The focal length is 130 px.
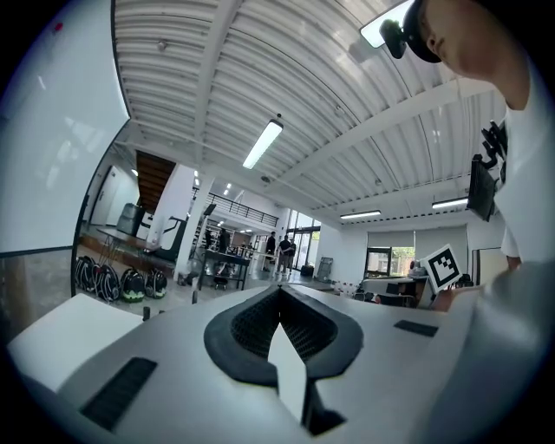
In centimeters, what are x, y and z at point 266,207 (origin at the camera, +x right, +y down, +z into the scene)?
(-65.1, -72.9, 691.1)

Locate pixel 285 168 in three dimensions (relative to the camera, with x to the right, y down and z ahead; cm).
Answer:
(15.4, -119.3, 284.1)

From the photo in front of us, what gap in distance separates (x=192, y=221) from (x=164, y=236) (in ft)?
3.199

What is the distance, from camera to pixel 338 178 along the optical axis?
8.863 ft

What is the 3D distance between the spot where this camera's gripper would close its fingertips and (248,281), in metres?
3.838

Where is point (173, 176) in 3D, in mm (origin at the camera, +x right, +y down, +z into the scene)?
(-2744, -1177, 2797)

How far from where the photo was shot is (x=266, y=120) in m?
1.702

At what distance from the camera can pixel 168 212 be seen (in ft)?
10.070

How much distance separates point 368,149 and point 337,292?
4913 millimetres

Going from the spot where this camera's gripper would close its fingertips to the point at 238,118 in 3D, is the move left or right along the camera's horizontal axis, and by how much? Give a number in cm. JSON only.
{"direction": "left", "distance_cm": 64.6}

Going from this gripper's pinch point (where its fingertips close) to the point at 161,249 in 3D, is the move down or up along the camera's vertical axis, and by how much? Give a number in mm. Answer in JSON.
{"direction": "down", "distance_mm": 657}

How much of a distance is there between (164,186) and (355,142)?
511.4cm

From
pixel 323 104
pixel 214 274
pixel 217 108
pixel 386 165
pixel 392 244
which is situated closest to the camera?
pixel 323 104

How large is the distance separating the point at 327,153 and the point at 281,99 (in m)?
1.054

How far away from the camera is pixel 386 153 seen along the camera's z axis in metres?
1.645

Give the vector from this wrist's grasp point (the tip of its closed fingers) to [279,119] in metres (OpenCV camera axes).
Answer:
(0.003, -1.568, 1.546)

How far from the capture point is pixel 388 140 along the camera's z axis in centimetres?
143.3

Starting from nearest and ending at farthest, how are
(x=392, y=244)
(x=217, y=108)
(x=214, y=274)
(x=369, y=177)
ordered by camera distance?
(x=217, y=108) < (x=369, y=177) < (x=214, y=274) < (x=392, y=244)

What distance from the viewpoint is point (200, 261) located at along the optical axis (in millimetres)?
3083

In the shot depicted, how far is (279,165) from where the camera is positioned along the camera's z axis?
9.061ft

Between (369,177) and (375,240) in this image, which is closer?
(369,177)

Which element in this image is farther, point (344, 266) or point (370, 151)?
point (344, 266)

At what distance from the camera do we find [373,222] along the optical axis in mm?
4514

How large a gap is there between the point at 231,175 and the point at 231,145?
1067 millimetres

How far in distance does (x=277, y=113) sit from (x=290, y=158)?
982 millimetres

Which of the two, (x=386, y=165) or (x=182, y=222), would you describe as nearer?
(x=386, y=165)

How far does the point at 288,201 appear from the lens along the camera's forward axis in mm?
4246
